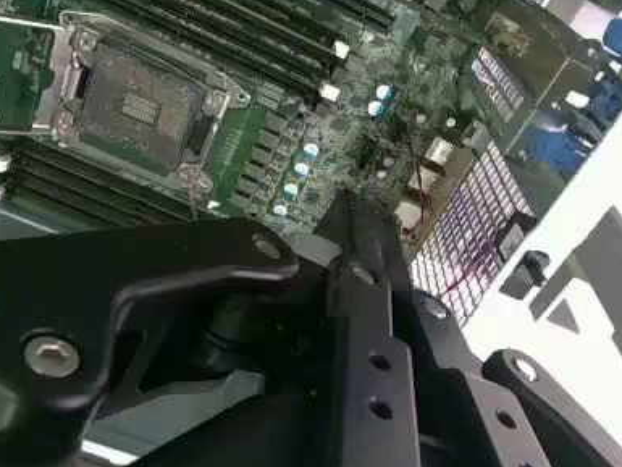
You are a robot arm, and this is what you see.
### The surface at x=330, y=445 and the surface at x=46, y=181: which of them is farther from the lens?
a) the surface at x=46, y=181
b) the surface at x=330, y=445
a

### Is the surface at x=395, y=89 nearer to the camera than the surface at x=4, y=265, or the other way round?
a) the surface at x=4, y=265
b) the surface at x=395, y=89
a

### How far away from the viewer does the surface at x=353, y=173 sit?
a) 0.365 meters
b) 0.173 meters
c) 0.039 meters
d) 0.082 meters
a

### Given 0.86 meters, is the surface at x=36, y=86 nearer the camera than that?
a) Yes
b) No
a

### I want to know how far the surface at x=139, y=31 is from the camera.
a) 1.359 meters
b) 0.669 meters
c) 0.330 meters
c

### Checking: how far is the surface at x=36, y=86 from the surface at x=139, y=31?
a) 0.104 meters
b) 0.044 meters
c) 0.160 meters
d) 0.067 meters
d

